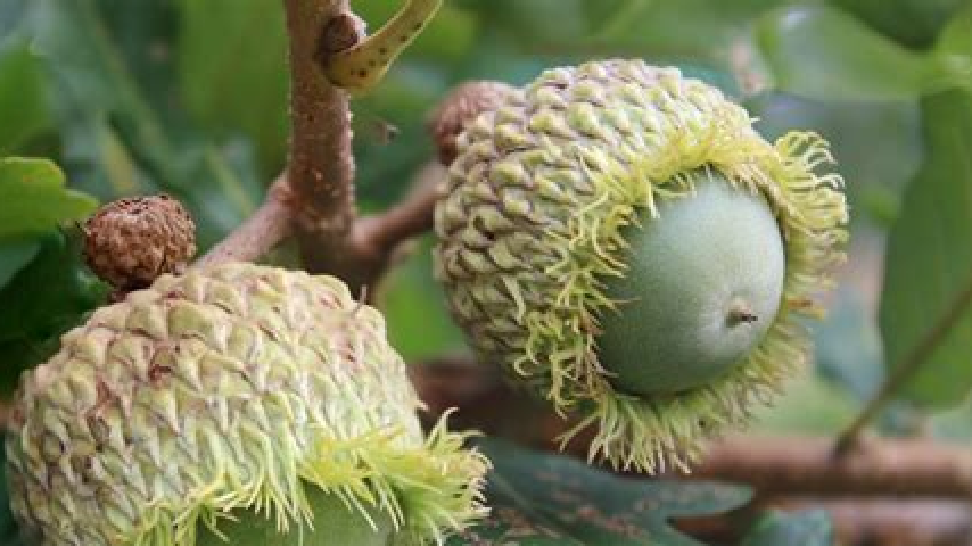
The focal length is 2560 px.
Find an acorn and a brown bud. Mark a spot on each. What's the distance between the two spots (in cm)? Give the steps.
Acorn: at (226, 465), depth ≈ 22.1 cm
Brown bud: at (139, 240), depth ≈ 23.4 cm
Gap in the image plane ≈ 2.2 cm
Depth gap = 23.4 - 22.1 = 1.3 cm
Distance = sqrt(gap in the image plane^2 + depth gap^2) = sqrt(2.2^2 + 1.3^2) = 2.6 cm
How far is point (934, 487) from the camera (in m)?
0.348
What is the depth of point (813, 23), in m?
0.343
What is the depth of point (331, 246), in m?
0.259
